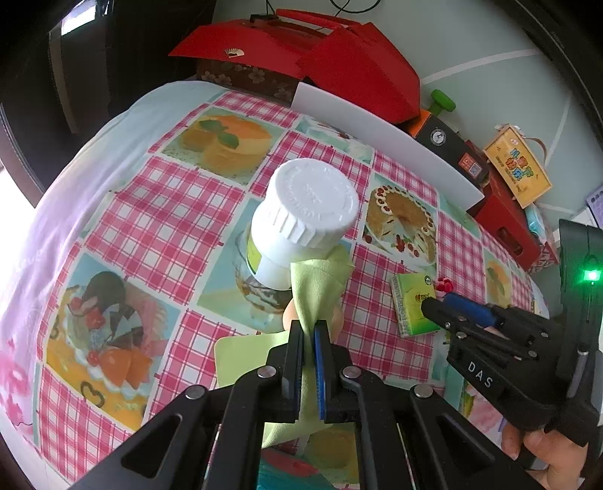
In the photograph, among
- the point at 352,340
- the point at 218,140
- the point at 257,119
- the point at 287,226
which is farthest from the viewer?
the point at 257,119

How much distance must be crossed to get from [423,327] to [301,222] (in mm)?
170

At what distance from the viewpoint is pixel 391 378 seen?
192mm

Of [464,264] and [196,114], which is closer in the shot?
[196,114]

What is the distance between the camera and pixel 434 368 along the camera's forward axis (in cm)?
21.0

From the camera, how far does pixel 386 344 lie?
0.673 ft

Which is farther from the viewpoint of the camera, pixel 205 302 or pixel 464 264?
pixel 464 264

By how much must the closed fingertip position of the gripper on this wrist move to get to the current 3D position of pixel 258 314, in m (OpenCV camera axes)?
(-0.038, 0.005, 0.052)

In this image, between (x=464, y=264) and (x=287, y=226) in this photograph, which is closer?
(x=287, y=226)

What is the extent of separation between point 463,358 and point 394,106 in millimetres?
363

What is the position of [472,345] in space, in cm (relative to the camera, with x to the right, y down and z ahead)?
(10.0, 4.7, 10.6)

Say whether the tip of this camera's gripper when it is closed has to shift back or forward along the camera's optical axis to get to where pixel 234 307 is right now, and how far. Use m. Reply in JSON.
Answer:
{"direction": "forward", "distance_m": 0.048}

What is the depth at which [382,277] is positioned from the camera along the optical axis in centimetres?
23.3

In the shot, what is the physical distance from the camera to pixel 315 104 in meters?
0.32

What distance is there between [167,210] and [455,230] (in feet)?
1.25

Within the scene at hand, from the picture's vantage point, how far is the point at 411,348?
0.21 m

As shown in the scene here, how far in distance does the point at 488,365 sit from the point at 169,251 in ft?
0.78

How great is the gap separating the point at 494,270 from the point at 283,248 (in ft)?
1.32

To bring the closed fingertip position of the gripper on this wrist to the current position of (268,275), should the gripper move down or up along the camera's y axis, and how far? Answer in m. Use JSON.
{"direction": "up", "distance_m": 0.028}

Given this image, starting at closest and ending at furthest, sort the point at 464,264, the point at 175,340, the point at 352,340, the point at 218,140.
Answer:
the point at 175,340
the point at 352,340
the point at 218,140
the point at 464,264

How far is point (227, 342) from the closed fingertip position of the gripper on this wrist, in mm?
73

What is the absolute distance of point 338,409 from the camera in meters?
0.06

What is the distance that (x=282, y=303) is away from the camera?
192 mm

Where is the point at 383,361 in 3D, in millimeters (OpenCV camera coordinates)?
(74, 90, 197)

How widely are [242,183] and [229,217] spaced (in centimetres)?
4.2

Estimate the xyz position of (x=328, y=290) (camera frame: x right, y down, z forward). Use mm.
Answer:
(12, 13, 123)

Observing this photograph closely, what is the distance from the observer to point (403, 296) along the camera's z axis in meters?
0.21
